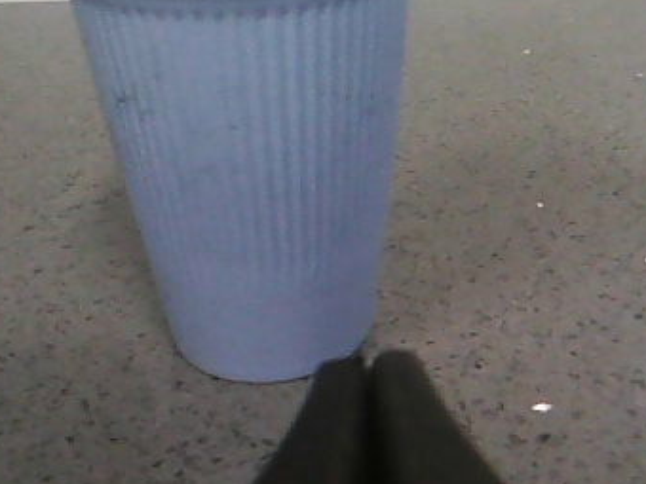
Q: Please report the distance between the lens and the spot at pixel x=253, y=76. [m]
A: Approximately 0.189 m
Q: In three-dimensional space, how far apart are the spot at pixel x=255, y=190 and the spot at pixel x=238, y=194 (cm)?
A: Approximately 0.4 cm
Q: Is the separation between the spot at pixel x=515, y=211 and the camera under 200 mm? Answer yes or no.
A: No
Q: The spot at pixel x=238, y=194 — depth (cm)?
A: Approximately 20.6 cm
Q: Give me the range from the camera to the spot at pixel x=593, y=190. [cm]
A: Approximately 32.3 cm
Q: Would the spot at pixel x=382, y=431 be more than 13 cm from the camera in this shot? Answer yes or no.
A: No
